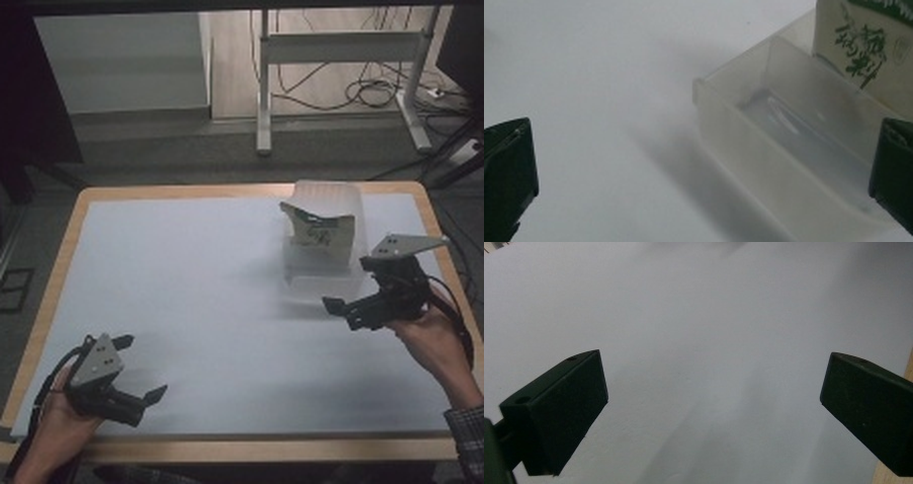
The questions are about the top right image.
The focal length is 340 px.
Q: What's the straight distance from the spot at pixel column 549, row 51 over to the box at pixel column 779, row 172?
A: approx. 0.263 m
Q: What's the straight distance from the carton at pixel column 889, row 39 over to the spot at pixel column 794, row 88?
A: approx. 0.090 m
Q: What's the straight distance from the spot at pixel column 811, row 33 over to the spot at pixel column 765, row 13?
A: approx. 0.094 m
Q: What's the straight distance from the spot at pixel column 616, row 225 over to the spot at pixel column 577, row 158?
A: approx. 0.065 m
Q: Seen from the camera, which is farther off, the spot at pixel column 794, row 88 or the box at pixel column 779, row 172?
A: the spot at pixel column 794, row 88
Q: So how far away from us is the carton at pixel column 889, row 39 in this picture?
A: approx. 0.191 m
